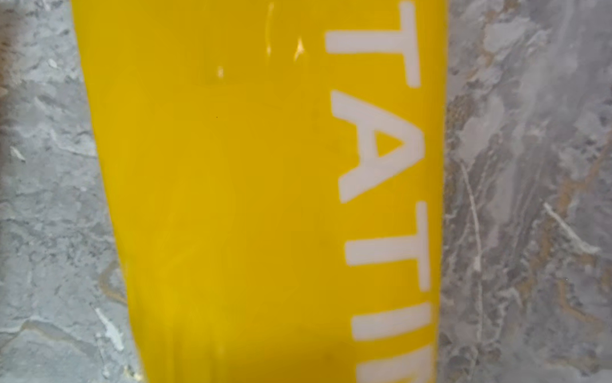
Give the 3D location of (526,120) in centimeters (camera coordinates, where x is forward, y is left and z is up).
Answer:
(10.0, -5.5, 1.6)

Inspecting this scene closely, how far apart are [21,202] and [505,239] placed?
0.133 metres

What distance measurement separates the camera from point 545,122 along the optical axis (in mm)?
100

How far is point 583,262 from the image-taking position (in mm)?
98

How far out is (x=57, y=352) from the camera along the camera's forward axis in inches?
4.13

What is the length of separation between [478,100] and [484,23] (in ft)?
0.059

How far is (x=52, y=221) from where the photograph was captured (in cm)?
10.6

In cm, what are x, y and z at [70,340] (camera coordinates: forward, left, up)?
(10.5, 6.7, -4.0)

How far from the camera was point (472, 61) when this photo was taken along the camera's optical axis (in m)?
0.101

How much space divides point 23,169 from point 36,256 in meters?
0.023

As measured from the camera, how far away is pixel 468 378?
0.324 feet

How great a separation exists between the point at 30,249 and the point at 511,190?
13.2 cm

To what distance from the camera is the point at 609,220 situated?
0.098 meters

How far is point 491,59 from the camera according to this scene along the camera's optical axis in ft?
0.331

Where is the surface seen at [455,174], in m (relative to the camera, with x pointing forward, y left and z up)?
(0.101, -0.038, 0.004)

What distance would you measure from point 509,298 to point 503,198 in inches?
0.95

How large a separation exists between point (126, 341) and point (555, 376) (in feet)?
0.376

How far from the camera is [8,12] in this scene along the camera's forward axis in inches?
4.29
